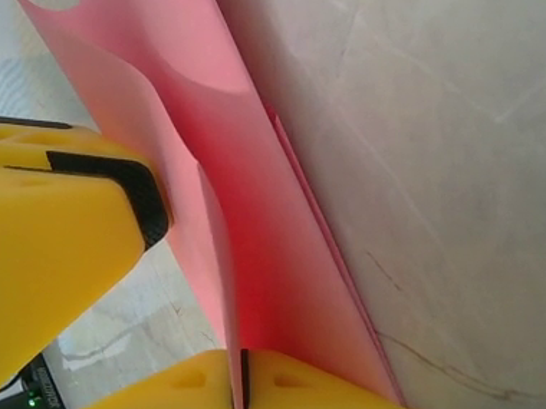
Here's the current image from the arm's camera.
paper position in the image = (240,182)
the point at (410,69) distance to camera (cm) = 6
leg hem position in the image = No leg hem in view
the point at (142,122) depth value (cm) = 11
